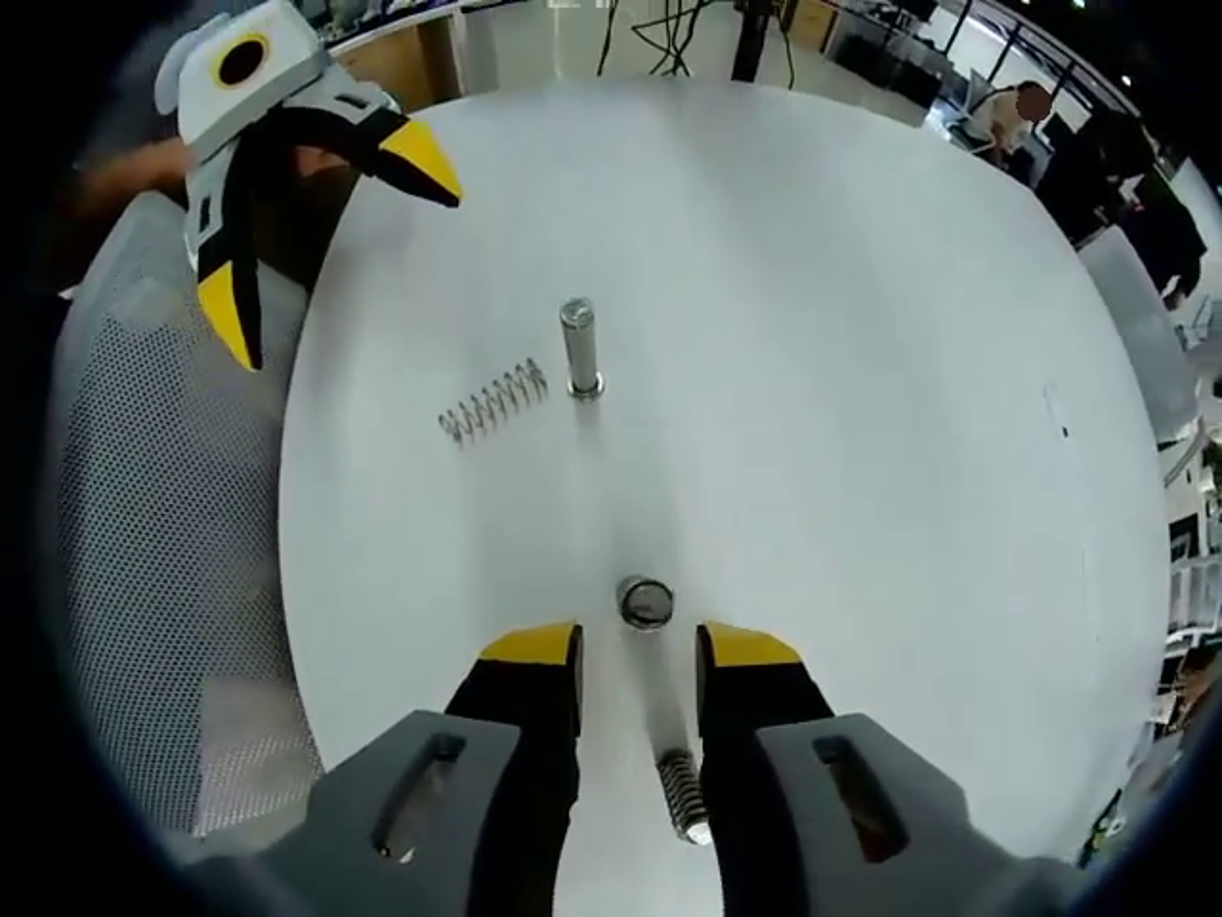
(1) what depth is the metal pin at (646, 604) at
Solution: 157 mm
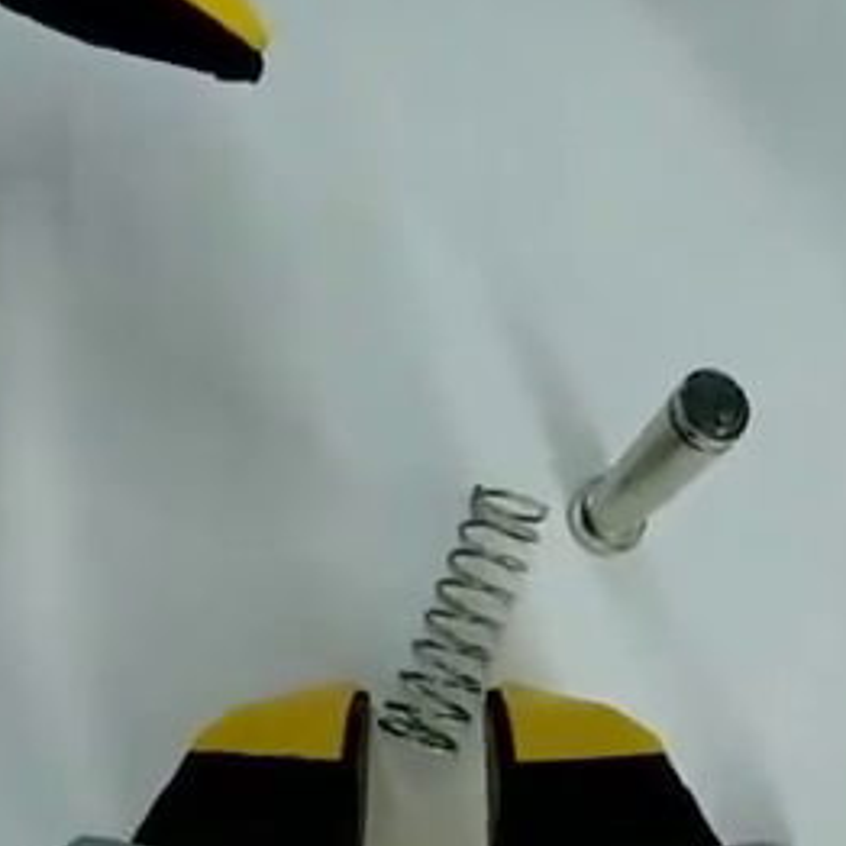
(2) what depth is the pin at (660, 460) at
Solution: 97 mm
